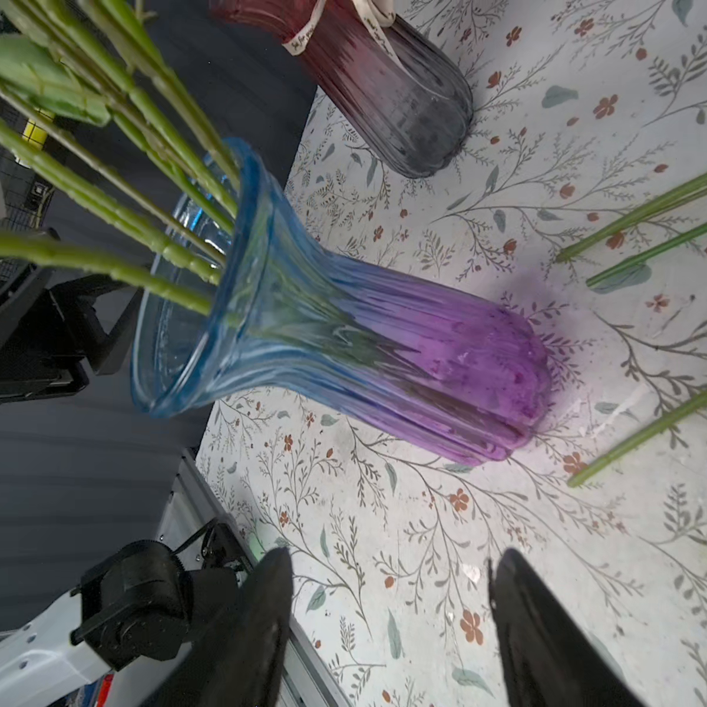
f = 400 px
Question: Pulled directly away from the camera, would the green stem near [671, 416] lead the way ahead of the red vase near [408, 109]?
Answer: no

Question: With pixel columns counted from the left edge, is the green stem near [671, 416]'s column minus the centre column positive or negative?
Answer: positive

Question: Moving the green stem near [671, 416] which way, right or left, would make it more off-centre in the picture?
Answer: right

Question: For an observer way out past the red vase near [408, 109] and the green stem near [671, 416], facing the camera, which would be the background object, the red vase near [408, 109] or the green stem near [671, 416]?
Answer: the green stem

